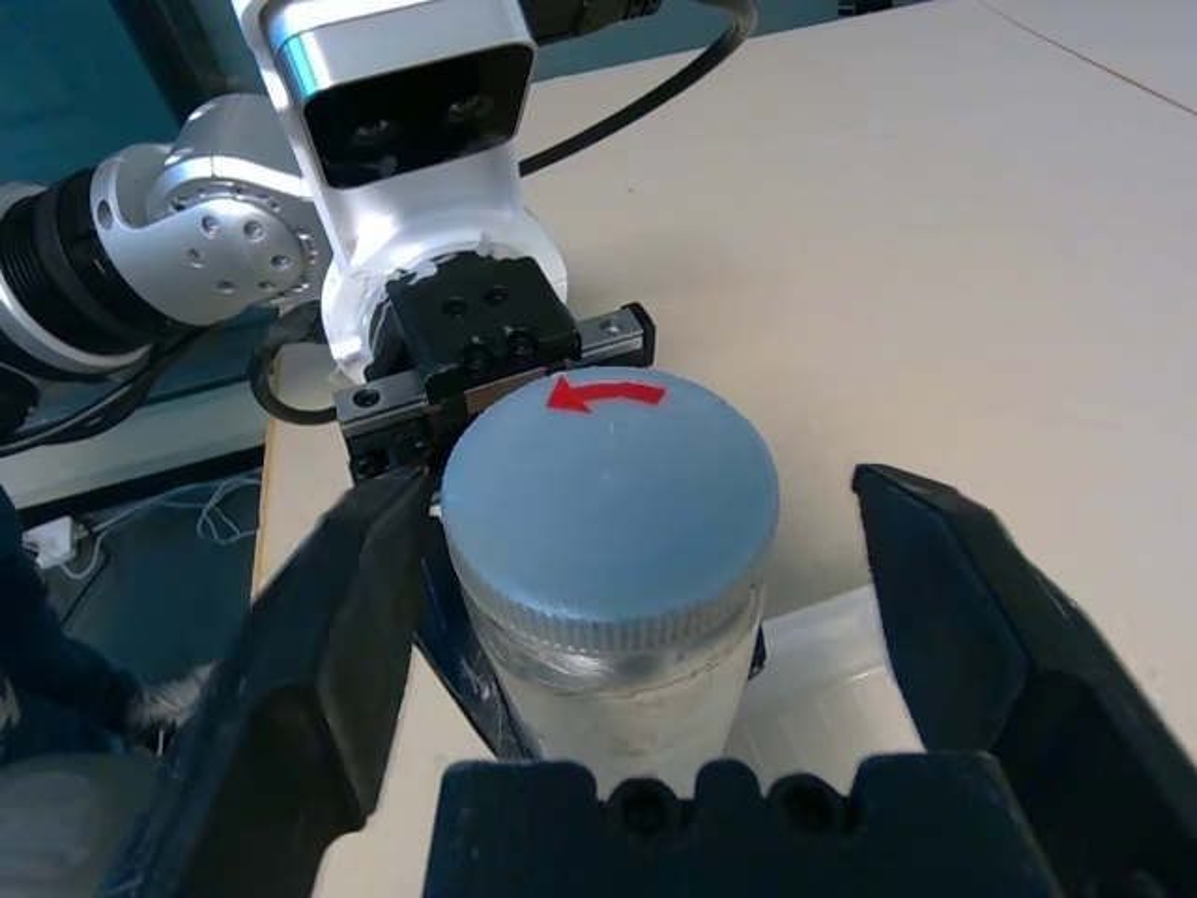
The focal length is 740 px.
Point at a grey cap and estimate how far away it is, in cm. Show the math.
Location: (608, 496)
Edges: (442, 509), (777, 509)
Apparent size = 777 − 442 = 335 px
Real size ≈ 5.0 cm
Distance = focal length × real size ÷ apparent size = 740 × 5.0 ÷ 335 = 11.0 cm
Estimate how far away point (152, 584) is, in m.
1.221
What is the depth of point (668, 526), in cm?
10.6
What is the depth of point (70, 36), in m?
1.044
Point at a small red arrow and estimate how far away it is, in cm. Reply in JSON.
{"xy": [567, 397], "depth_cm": 12.5}
